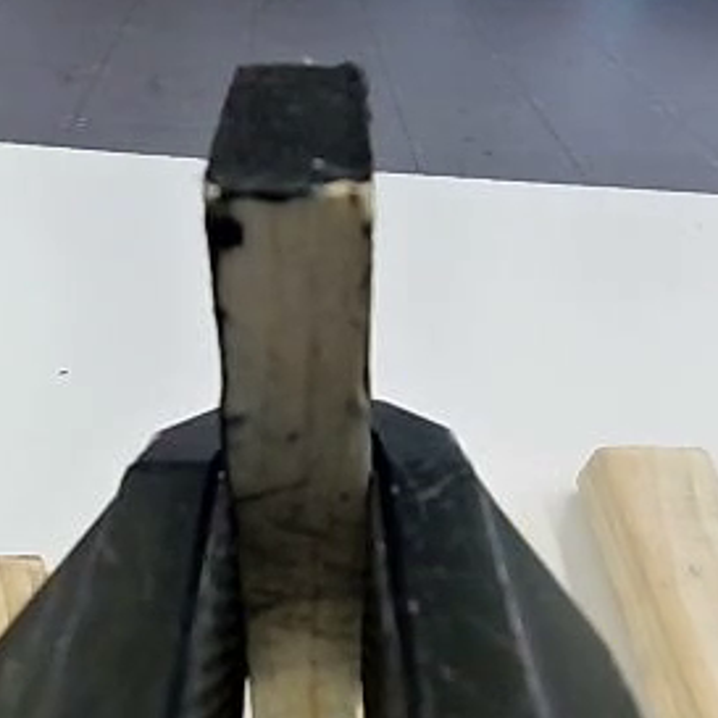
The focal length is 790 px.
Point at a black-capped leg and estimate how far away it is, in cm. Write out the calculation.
Position in the image: (290, 506)
Edges: (235, 520), (366, 520)
Apparent span = 366 - 235 = 131 px
Physical span ~ 1.2 cm
Depth = focal length * physical span / apparent span = 790 * 1.2 / 131 = 7.2 cm
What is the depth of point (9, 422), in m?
0.241
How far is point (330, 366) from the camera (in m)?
0.064
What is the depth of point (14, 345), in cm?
26.9
